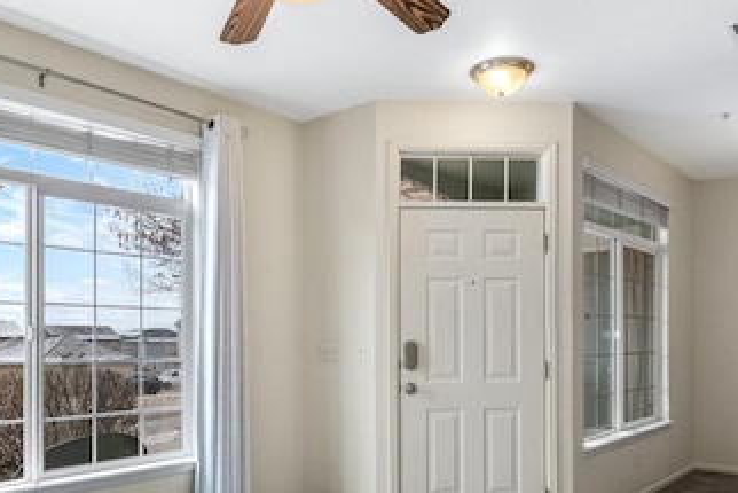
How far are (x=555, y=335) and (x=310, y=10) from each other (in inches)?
93.8

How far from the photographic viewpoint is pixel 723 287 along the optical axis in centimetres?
635

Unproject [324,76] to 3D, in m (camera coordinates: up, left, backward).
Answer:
(0.92, 0.26, -3.95)

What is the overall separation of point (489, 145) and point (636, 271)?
2.08 metres

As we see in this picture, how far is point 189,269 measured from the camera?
3938mm

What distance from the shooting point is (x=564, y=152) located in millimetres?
4395

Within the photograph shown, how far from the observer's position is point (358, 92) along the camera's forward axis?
13.9 feet

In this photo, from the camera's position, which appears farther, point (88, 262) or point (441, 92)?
point (441, 92)

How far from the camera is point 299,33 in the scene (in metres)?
3.40

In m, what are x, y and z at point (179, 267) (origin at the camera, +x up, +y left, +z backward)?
(-0.13, 1.10, -3.93)

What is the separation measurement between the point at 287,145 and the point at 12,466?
257cm

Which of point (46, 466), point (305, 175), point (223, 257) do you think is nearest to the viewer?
point (46, 466)

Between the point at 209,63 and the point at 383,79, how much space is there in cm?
96

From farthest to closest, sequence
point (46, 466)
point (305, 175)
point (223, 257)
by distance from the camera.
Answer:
point (305, 175)
point (223, 257)
point (46, 466)

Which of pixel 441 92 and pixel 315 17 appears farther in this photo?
pixel 441 92

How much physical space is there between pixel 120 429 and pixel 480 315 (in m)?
2.23

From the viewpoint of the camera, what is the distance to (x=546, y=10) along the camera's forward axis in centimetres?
325

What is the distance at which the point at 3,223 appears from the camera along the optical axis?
127 inches

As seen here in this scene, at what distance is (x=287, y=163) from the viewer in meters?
4.62

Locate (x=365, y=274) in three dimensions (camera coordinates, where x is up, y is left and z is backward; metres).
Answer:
(-0.19, 0.03, -4.30)

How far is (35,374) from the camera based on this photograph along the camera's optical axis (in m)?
3.19

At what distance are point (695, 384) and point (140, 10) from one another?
5649 mm

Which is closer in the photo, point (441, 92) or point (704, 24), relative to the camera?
point (704, 24)
